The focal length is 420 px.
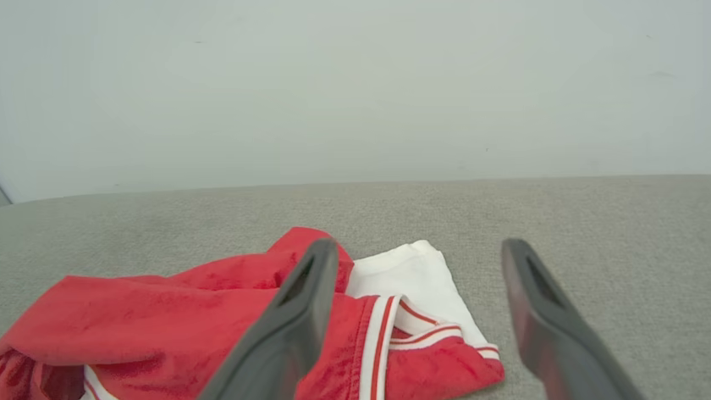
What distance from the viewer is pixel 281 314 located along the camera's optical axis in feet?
0.274

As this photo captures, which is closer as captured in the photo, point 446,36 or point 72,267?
point 72,267

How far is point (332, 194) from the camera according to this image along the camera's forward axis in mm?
496

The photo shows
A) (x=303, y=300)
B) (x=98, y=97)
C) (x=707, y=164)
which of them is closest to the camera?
(x=303, y=300)

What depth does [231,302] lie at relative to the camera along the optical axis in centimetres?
27.4

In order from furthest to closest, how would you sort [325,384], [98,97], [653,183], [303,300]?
[98,97] > [653,183] > [325,384] > [303,300]

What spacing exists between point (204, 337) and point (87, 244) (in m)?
0.301

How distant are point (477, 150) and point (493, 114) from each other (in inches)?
2.33

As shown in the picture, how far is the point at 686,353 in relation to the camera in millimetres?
226

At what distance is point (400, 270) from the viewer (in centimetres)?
33.4

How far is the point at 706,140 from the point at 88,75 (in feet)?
3.110

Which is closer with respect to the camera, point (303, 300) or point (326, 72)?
point (303, 300)

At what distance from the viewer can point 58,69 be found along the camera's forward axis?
72.9 cm

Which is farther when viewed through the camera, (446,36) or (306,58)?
(306,58)

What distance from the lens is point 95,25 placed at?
0.676 metres

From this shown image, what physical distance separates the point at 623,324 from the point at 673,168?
17.26 inches

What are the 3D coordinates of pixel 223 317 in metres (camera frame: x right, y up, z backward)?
(-0.081, -0.073, -0.266)

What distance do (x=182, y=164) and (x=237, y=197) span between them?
0.280m

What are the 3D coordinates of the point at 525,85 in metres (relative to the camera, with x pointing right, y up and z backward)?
(0.235, 0.161, -0.557)

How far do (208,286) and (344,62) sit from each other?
1.337ft

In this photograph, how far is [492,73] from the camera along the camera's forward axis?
1.843 feet

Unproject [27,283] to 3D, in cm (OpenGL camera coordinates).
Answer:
(-31.4, -8.1, -42.7)

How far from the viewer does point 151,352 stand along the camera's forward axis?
0.240 m
